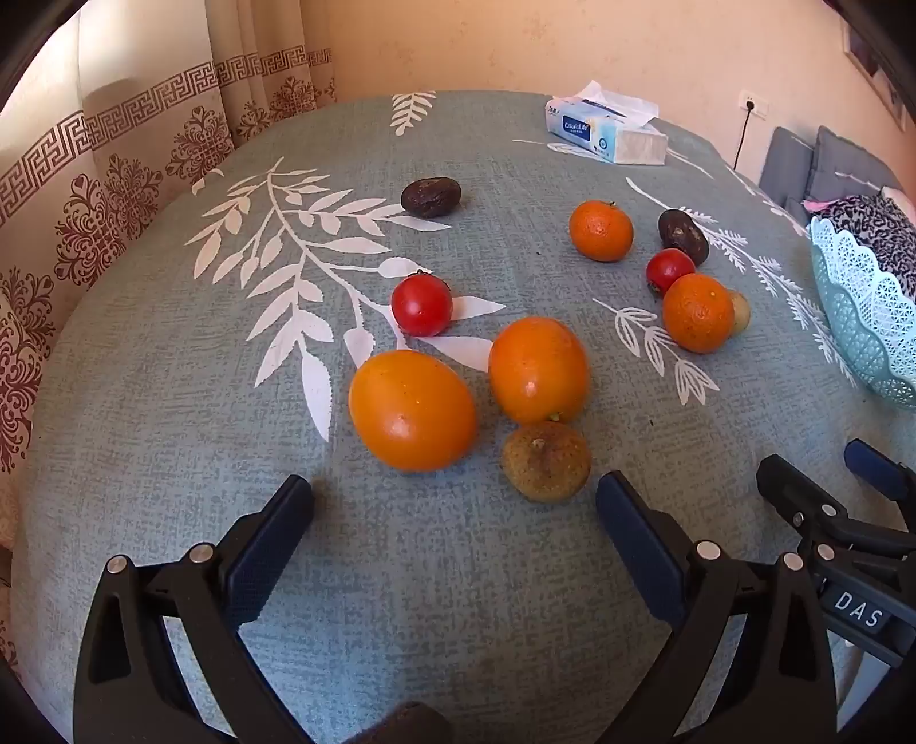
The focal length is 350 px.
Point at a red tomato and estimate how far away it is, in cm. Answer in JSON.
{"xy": [421, 303], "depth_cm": 14.1}
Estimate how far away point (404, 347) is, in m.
0.150
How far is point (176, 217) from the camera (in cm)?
23.9
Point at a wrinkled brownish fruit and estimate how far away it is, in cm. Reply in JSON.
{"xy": [545, 460], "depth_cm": 9.9}
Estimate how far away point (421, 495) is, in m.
0.111
